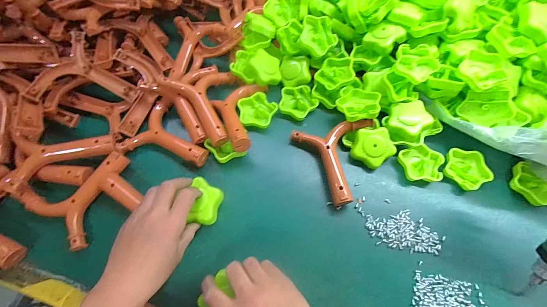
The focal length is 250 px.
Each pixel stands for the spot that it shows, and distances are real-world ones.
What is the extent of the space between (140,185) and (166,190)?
0.119m

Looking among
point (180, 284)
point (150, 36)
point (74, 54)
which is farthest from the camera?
point (150, 36)

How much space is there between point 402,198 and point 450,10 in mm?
291

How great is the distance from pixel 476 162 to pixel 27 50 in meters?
0.729

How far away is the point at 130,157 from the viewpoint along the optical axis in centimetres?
40.8

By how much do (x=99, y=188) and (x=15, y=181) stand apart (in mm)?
100

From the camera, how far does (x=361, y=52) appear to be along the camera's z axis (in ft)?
1.498

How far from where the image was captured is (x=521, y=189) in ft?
1.271

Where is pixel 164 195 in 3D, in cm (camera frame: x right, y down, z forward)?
(-13.0, 5.0, 30.4)

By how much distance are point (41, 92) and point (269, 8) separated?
39.4 cm

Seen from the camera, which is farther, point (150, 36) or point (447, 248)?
point (150, 36)

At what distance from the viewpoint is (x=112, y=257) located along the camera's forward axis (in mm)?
270

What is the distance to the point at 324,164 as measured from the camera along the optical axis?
1.340ft

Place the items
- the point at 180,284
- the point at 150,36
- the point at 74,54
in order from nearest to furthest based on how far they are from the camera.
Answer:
the point at 180,284
the point at 74,54
the point at 150,36

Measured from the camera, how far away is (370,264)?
0.358 metres

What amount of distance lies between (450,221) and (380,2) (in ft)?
1.175

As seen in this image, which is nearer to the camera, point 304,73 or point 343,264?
point 343,264

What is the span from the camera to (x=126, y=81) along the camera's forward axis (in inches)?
17.29

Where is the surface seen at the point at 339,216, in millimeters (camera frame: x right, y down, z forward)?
(101, 97, 389)

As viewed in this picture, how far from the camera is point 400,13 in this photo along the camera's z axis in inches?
15.93

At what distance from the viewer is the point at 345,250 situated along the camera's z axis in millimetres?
367

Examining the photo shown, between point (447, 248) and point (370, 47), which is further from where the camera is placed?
point (370, 47)

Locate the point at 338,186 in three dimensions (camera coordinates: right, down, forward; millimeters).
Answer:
(96, 48, 376)
